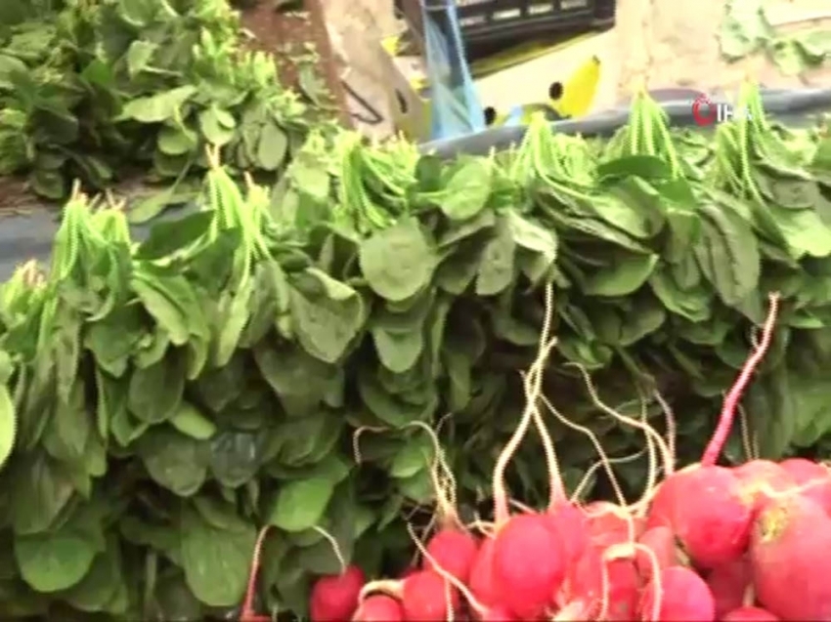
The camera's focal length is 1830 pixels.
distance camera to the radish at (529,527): 33.3 inches
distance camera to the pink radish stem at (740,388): 36.8 inches
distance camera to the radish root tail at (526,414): 35.7 inches
